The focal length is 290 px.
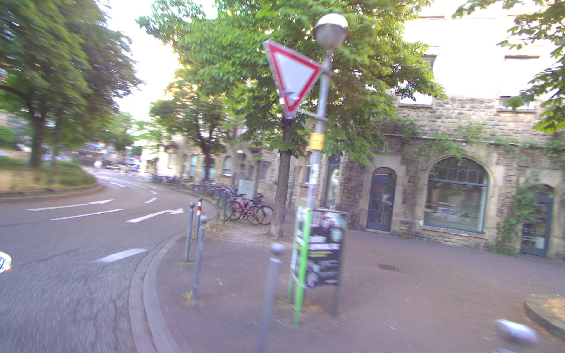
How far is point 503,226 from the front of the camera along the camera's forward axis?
11.0 metres

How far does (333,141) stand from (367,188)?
700cm

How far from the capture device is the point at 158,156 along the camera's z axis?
33646 millimetres

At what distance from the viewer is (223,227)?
8.90 meters

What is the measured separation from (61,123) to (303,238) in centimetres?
1852

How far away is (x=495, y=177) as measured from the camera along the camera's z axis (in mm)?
11200

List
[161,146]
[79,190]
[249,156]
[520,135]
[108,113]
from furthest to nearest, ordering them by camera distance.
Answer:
[161,146]
[249,156]
[108,113]
[79,190]
[520,135]

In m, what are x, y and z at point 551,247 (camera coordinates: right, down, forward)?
(9.89, 2.24, 10.72)

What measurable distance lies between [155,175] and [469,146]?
29483 mm

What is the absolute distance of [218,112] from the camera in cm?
2195

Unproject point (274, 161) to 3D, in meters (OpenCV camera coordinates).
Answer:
(-0.79, -1.83, 23.62)

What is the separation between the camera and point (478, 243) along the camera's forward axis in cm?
1123

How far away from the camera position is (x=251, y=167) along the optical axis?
27924mm

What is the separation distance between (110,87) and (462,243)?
1721 centimetres

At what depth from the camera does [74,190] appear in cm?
1286

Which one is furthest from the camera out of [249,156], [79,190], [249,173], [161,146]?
[161,146]

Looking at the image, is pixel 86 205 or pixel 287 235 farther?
pixel 86 205

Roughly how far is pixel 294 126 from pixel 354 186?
5.89m

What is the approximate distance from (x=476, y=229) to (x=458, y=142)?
4.65m

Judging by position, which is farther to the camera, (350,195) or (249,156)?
(249,156)

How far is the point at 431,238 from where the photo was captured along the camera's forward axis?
11.6 m

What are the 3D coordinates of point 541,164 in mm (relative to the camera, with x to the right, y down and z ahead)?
(9589, -699, 10788)

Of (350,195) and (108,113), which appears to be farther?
(108,113)
